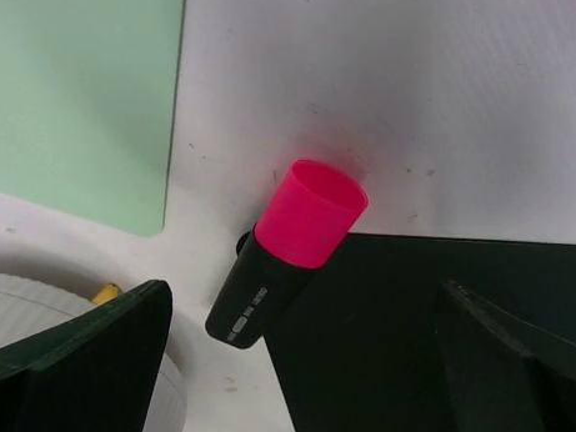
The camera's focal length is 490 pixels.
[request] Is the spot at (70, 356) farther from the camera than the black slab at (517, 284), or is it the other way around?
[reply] That's the black slab at (517, 284).
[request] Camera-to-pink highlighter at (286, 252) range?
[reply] Its depth is about 16.0 centimetres.
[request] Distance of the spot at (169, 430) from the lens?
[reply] About 22.2 centimetres from the camera.
